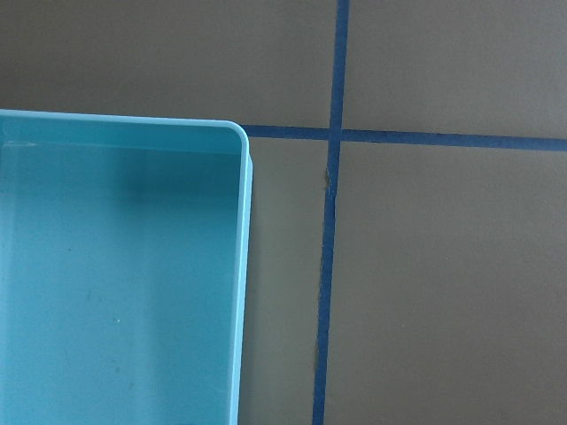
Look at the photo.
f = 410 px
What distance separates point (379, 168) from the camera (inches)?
13.9
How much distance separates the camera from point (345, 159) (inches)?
14.0
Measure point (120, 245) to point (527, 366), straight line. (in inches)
14.6
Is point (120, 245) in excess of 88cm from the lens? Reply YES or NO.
NO
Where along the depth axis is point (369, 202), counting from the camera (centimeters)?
35.6
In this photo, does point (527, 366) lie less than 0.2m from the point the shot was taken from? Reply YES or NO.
NO
